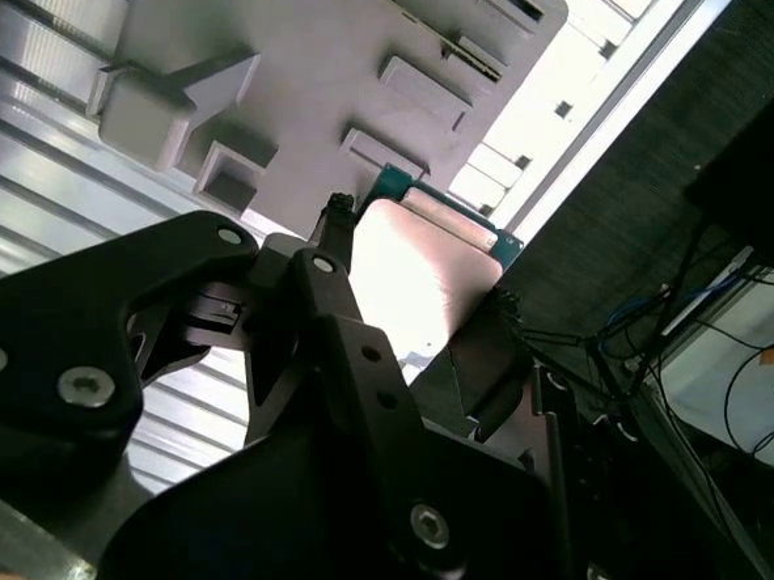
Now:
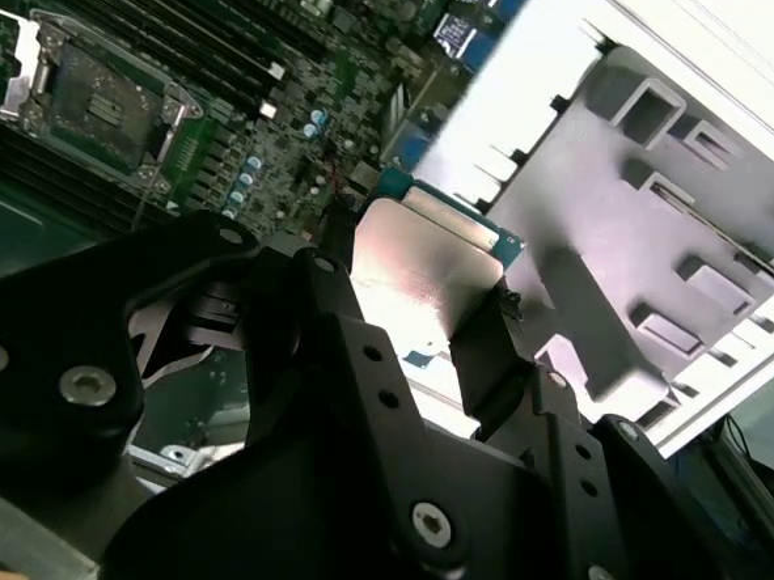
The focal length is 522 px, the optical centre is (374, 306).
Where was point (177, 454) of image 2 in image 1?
out of view
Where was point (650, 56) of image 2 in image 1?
out of view
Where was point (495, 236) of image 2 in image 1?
moved
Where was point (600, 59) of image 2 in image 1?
out of view
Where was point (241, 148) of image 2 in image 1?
out of view
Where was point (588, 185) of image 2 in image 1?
out of view
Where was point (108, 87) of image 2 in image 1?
out of view
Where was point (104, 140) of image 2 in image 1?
out of view
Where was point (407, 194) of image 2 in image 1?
moved
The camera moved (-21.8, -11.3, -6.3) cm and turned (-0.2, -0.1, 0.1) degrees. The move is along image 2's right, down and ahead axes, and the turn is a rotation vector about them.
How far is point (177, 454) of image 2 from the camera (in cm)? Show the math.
In image 1: out of view, so can't triangulate
Depth by eye ≈ 25.8 cm
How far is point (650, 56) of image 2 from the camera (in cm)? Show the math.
In image 1: out of view, so can't triangulate
Depth by eye ≈ 30.5 cm
